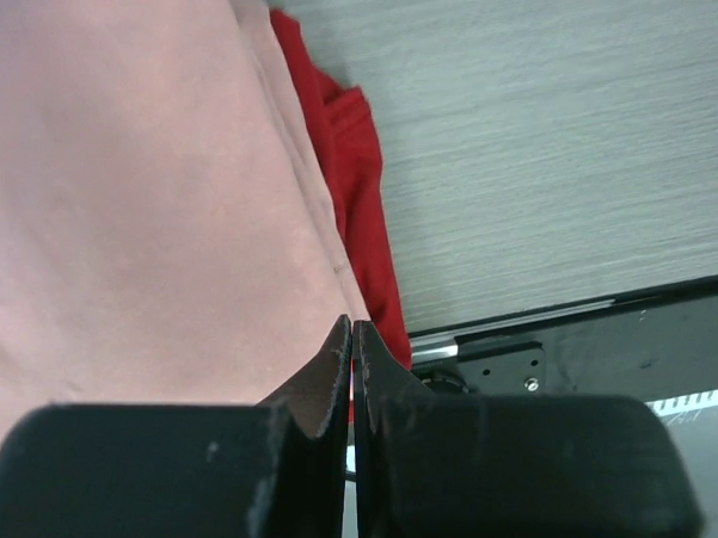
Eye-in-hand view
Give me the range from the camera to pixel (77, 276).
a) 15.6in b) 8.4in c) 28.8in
b) 8.4in

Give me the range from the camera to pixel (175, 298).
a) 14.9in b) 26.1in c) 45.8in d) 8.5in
d) 8.5in

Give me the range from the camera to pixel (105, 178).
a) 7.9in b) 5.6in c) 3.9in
a) 7.9in

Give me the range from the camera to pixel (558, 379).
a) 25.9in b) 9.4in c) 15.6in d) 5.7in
c) 15.6in

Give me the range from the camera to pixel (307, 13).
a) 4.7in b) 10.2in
b) 10.2in

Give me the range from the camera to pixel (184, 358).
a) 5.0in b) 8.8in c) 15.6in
b) 8.8in

